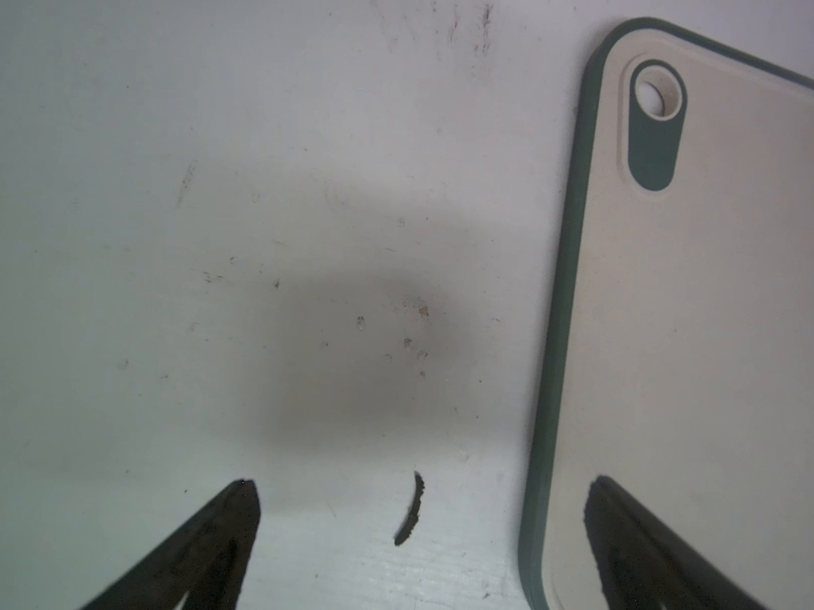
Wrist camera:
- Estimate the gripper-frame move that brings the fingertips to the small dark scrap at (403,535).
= 0.9 cm to the left, 5.1 cm down and 2.0 cm forward
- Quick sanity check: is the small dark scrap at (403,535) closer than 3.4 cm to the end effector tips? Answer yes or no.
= no
